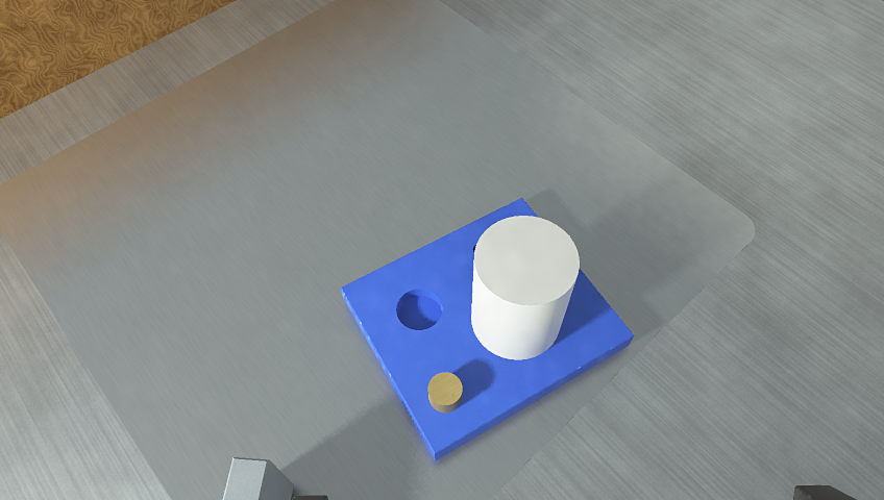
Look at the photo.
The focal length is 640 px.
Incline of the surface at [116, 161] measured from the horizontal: 0°
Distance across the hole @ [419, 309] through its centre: 0.024 metres
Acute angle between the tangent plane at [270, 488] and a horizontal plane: 90°
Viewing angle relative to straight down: 32°
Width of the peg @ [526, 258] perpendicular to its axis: 0.045 metres
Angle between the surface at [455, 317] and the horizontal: 0°
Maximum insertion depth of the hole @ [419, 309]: 0.008 metres
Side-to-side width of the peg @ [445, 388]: 0.016 metres
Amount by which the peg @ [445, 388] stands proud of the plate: 0.011 metres
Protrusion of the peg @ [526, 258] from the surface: 0.058 metres
